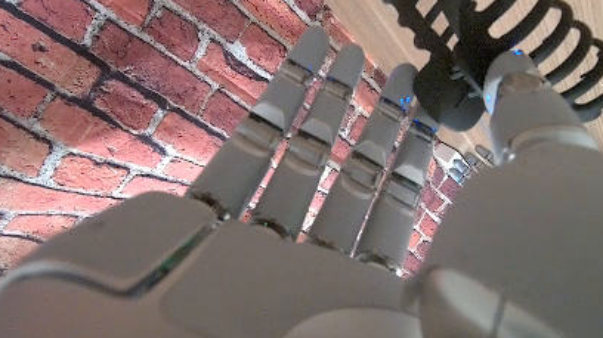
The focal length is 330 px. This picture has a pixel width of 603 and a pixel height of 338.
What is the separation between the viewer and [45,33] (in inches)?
22.29

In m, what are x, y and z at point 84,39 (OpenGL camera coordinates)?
(-0.341, 0.193, -0.579)

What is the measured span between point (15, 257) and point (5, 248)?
2.1cm

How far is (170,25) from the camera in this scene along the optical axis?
589mm

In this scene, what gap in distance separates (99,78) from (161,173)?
173 millimetres

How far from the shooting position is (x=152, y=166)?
635 millimetres

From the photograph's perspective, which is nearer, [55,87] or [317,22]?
[55,87]

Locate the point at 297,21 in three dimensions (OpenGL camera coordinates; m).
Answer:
(-0.003, 0.273, -0.662)

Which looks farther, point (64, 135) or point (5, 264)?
point (5, 264)

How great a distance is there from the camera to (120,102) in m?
0.58

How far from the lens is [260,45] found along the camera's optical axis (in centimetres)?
63.6

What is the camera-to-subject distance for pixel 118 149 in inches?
23.54

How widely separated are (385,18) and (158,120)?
0.41 metres

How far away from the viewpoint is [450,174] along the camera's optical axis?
101.8 centimetres

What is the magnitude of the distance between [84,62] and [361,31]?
0.48m

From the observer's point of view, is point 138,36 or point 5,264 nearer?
point 138,36

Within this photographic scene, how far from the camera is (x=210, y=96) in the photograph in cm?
62.3

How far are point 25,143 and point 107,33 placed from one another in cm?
19.9

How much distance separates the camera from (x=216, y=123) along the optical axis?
0.63 m

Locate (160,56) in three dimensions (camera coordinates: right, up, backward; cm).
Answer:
(-23.1, 17.4, -58.9)

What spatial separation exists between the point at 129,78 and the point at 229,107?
0.527 ft
